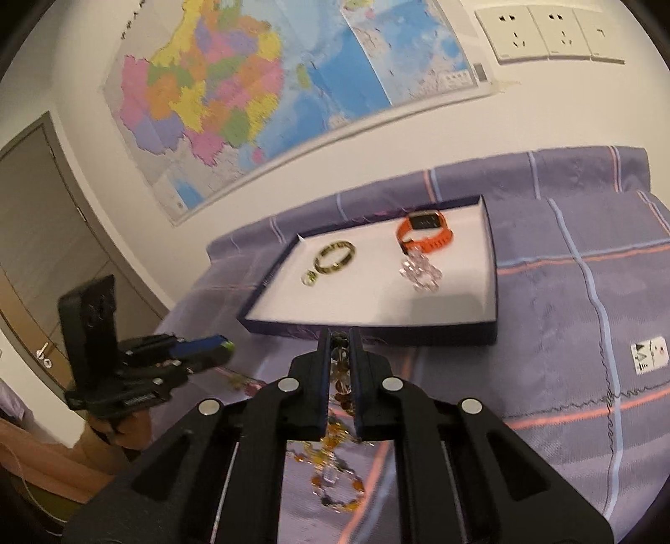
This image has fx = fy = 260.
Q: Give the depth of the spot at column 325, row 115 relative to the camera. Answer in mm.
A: around 366 mm
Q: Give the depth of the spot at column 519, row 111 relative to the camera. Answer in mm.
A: around 243 mm
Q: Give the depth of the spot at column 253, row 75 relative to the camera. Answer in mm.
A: around 340 mm
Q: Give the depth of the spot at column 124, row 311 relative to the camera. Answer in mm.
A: around 1101 mm
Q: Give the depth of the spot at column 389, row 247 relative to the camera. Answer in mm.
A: around 329 mm
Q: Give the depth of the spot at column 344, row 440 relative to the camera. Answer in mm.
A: around 165 mm
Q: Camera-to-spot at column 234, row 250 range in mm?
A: around 648 mm
